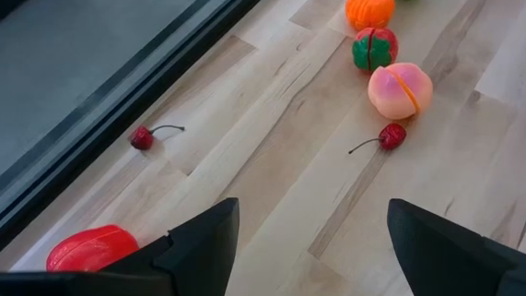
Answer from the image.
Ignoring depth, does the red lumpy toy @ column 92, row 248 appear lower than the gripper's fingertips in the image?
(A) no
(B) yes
(B)

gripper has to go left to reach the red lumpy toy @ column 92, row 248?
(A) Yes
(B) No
(A)

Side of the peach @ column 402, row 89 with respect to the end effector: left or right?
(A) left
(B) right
(B)

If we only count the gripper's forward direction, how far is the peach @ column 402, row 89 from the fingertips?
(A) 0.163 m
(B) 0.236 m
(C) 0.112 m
(A)

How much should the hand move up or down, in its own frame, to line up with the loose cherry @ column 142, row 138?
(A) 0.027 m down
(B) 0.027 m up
(A)

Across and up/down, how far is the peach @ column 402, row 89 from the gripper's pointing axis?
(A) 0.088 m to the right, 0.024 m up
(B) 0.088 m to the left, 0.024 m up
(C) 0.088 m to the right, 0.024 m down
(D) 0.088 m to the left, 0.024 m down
(A)

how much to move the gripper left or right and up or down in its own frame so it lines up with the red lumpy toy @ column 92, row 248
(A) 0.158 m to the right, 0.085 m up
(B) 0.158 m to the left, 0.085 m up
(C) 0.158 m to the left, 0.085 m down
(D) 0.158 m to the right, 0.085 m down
(C)

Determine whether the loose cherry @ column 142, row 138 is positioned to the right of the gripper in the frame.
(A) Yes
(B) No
(B)

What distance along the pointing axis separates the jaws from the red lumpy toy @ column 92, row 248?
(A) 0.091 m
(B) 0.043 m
(A)

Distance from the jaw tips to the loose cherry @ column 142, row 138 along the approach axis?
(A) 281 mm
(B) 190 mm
(B)

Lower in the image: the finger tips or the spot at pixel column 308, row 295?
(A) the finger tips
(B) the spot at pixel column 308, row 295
(B)

